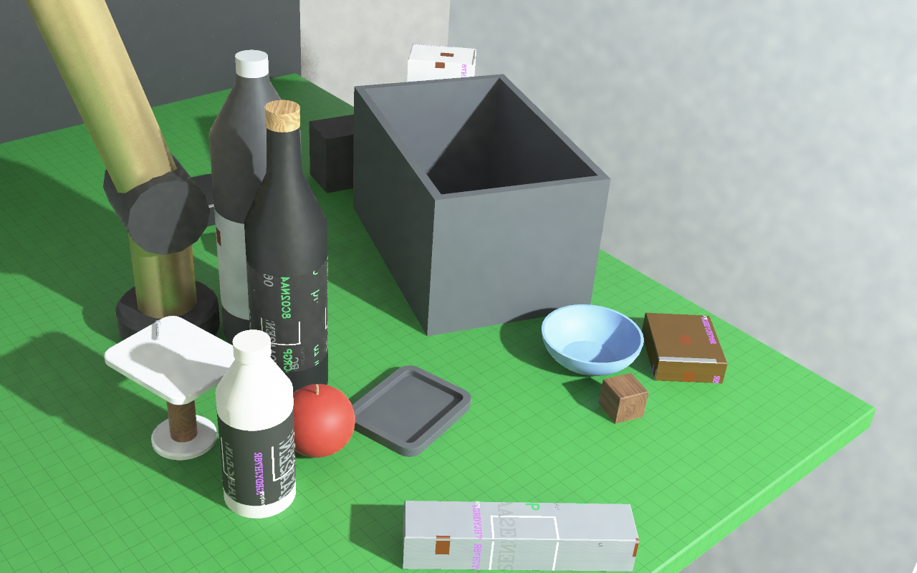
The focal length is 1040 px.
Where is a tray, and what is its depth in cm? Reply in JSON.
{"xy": [410, 410], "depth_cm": 103.1}
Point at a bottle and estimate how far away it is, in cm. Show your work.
Location: (289, 256)
Edges: (246, 246), (327, 245)
Apparent size = √((327 - 246)² + (246 - 245)²) = 81 px
Real size ≈ 7.3 cm
Distance from the camera = focal length × real size / apparent size = 1040 × 7.3 / 81 = 93.7 cm
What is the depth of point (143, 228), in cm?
99.6
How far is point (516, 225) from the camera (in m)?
1.10
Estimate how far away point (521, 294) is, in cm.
115.8
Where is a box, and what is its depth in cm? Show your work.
Location: (683, 348)
Edges: (645, 346), (721, 349)
Apparent size = √((721 - 645)² + (349 - 346)²) = 76 px
Real size ≈ 8.0 cm
Distance from the camera = focal length × real size / apparent size = 1040 × 8.0 / 76 = 109.5 cm
